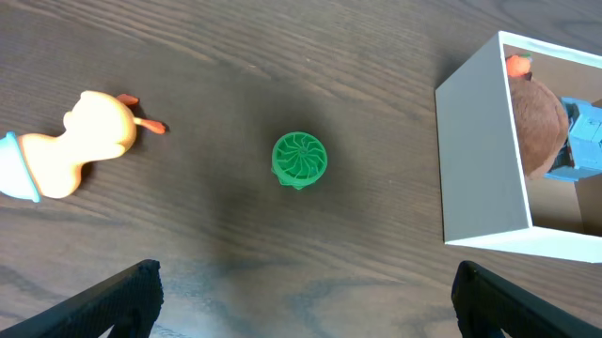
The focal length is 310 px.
To look directly at the yellow duck toy located at (42, 160), should a person facing the camera head-on turn left or right? Right.
A pointer held at the yellow duck toy located at (42, 160) should indicate the green round toy located at (299, 160). Which way in the image does it aim horizontally, left or right? Right.
